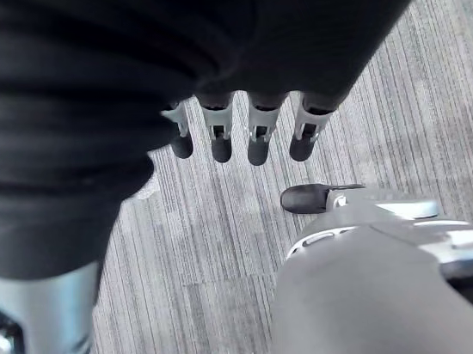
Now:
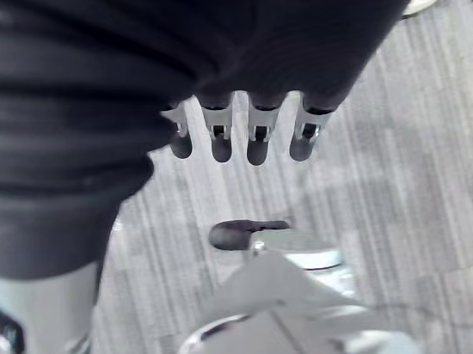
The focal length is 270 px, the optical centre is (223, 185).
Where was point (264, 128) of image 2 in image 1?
on the gripper
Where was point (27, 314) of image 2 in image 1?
on the gripper
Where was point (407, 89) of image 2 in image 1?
[445, 29]
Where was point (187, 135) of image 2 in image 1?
on the gripper
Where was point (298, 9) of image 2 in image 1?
on the gripper
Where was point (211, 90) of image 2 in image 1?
on the gripper
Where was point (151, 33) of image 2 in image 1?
on the gripper
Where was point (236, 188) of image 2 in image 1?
hidden
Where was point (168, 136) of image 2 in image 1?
on the gripper
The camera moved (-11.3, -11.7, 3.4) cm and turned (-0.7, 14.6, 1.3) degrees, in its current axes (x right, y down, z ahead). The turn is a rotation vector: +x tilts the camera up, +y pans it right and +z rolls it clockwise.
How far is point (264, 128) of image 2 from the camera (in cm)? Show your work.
In image 1: it moves with the camera, so can't triangulate
Depth by eye ≈ 15.7 cm
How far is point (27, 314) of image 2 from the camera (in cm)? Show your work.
In image 1: it moves with the camera, so can't triangulate
Depth by eye ≈ 6.4 cm
